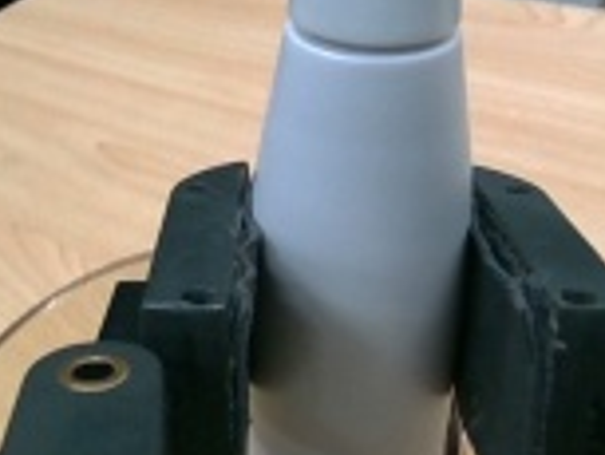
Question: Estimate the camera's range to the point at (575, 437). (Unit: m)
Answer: 0.077 m

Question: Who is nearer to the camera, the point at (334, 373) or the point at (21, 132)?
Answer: The point at (334, 373)

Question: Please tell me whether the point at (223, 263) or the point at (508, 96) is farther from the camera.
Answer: The point at (508, 96)

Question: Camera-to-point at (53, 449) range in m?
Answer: 0.062 m

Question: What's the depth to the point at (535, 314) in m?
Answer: 0.078 m

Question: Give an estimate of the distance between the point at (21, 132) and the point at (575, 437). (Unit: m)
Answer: 0.346 m

